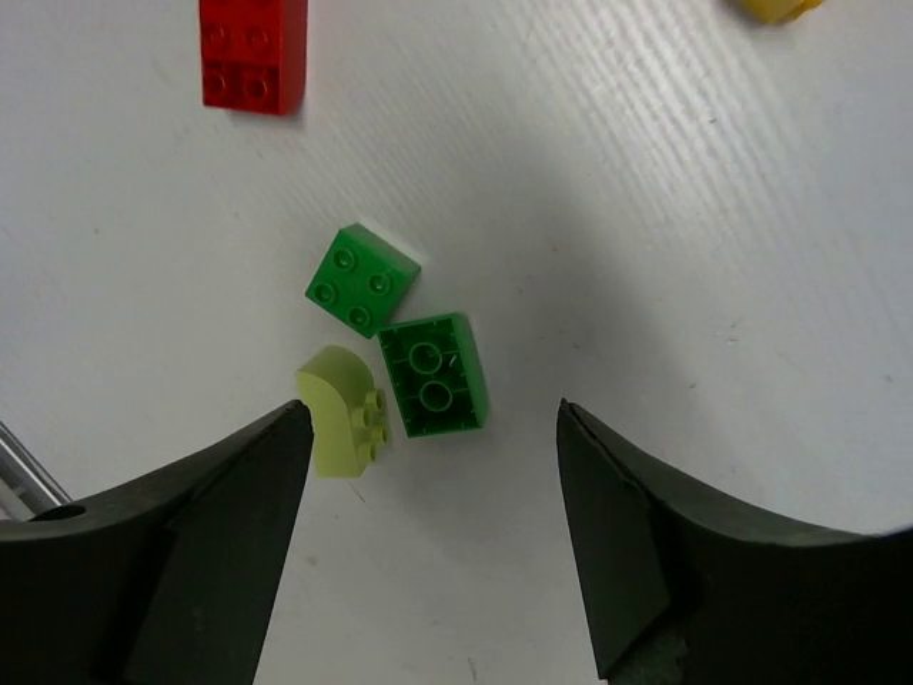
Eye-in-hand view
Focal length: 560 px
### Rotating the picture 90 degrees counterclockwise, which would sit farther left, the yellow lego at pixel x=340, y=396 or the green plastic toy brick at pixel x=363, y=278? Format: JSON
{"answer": "the green plastic toy brick"}

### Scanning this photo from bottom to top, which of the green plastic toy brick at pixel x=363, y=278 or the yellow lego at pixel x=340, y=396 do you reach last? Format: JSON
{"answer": "the green plastic toy brick"}

